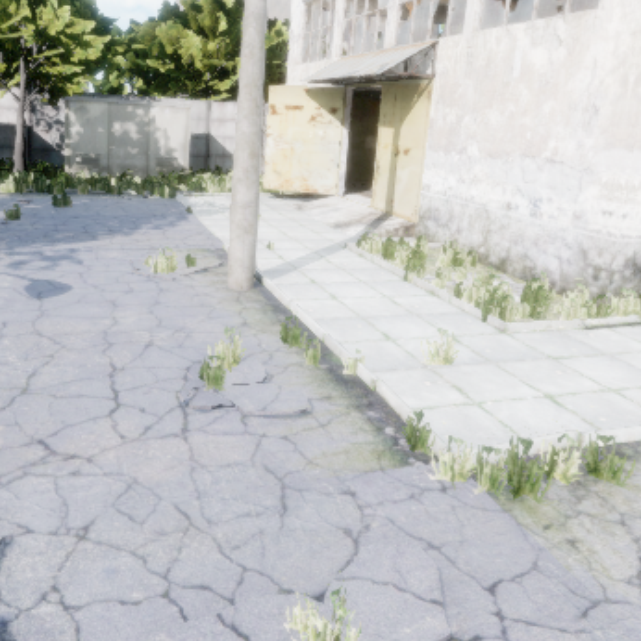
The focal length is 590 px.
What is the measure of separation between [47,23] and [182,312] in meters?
18.0

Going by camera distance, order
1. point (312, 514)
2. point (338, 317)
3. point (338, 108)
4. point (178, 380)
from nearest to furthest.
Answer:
1. point (312, 514)
2. point (178, 380)
3. point (338, 317)
4. point (338, 108)

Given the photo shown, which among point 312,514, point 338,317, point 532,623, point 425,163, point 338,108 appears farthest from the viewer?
point 338,108

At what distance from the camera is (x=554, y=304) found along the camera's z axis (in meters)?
11.6

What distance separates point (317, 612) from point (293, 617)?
23 centimetres

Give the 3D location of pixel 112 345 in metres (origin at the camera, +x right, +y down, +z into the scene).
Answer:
(-2.80, 0.30, 7.77)

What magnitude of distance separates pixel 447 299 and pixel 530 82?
5241 millimetres

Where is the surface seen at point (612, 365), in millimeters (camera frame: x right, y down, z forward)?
(3999, 545, 8865)

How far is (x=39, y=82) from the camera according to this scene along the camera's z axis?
21450mm

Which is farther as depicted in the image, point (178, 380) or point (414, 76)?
point (414, 76)

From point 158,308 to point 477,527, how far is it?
596cm

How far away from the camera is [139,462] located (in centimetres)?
541

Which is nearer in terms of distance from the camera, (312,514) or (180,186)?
(312,514)

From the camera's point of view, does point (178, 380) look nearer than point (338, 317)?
Yes

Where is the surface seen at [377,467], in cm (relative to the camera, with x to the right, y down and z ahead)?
(48, 131, 578)

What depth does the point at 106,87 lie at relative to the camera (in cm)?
3476

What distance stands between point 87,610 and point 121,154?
24.1 metres

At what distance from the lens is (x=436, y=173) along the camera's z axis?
1579 cm

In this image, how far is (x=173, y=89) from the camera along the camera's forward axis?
28698mm

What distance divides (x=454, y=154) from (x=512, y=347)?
292 inches

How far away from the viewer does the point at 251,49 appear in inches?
367

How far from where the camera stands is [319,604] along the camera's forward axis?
413cm

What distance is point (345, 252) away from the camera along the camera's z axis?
14393 mm
